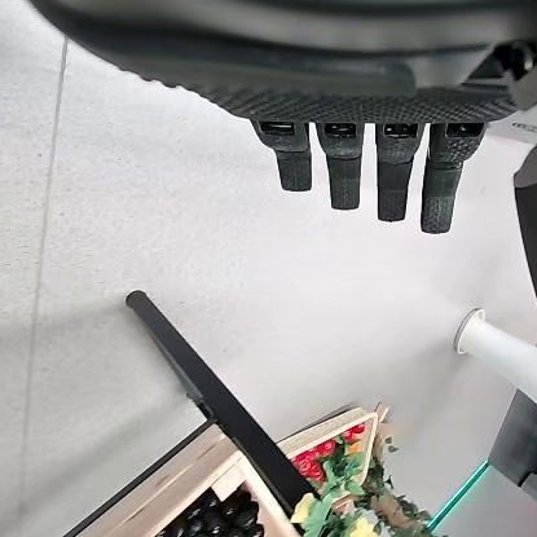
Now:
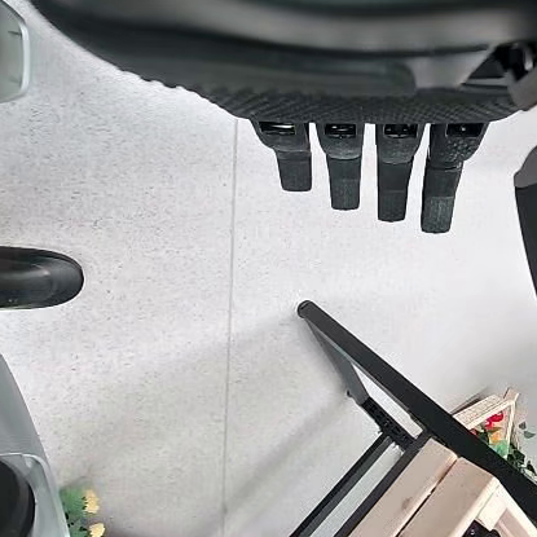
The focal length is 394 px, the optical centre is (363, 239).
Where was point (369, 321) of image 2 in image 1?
[217, 320]
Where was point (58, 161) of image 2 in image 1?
out of view
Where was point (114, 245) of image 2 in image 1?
out of view
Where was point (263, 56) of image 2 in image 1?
on the gripper
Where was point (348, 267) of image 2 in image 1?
[193, 261]
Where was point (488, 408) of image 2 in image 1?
[351, 419]
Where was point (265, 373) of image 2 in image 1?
[82, 362]
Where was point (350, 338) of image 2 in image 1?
[171, 328]
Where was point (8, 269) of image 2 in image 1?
out of view
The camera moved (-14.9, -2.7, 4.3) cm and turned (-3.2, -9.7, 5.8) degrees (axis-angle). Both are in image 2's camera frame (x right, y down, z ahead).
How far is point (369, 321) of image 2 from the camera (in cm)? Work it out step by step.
Match in image 1: (217, 320)
Lens distortion: small
Corrected for the turn = (217, 320) rotated by (3.2, 9.7, -5.8) degrees = (297, 304)
Disparity in x = 297 - 369 = -72 px
Pixels from centre = 297 - 363 = -66 px
Depth = (focal length * move right - pixels from centre * move ahead) / disparity = (394 * (-14.9) - (-66) * 4.3) / (-72) = (-5870.6 - (-283.8)) / (-72) = -5586.8 / (-72) = 77.6 cm
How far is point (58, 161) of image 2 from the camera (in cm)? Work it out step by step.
Match in image 1: out of view, so can't triangulate
Depth by eye: about 41.0 cm
